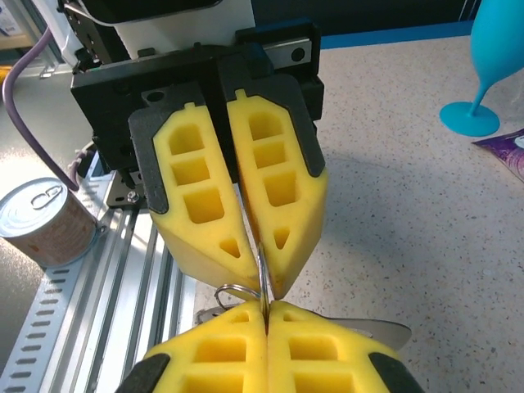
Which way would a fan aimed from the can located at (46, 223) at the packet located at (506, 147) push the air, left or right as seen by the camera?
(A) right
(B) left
A
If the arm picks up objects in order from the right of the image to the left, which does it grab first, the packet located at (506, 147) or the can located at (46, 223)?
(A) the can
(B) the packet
B
